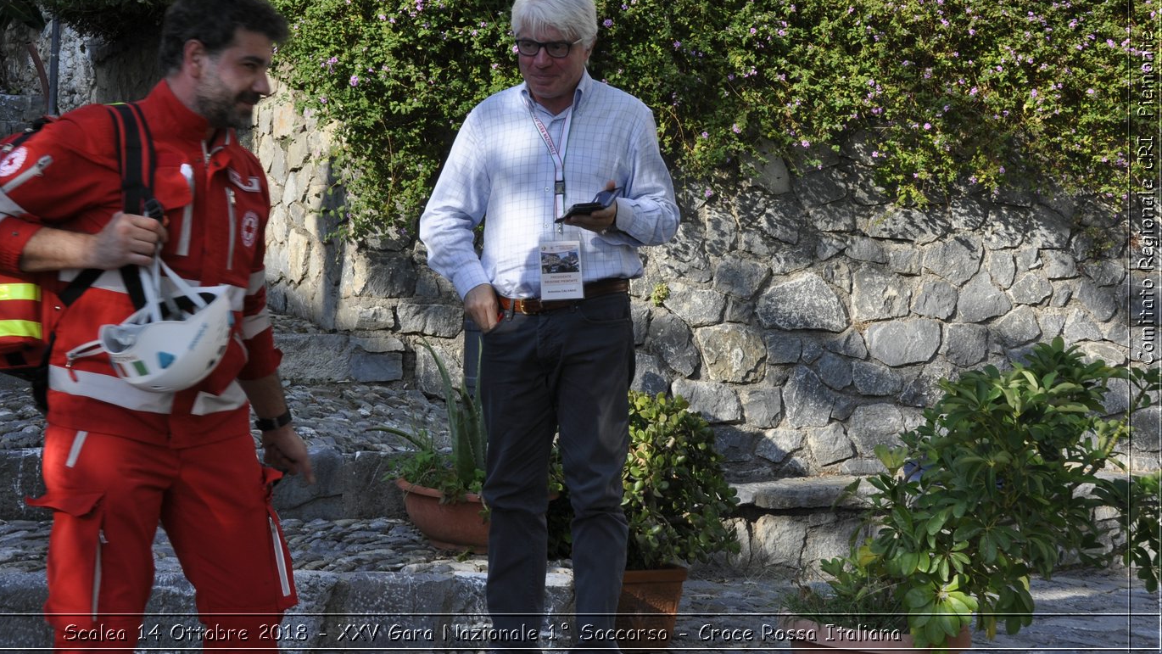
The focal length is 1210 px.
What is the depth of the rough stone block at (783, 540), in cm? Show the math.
Endpoints: (752, 541), (805, 541)
Actual size: about 22.5 cm
Size in the image = 805 - 752 = 53 px
Distance = focal length * actual size / size in the image = 1210 * 22.5 / 53 = 513.7 cm
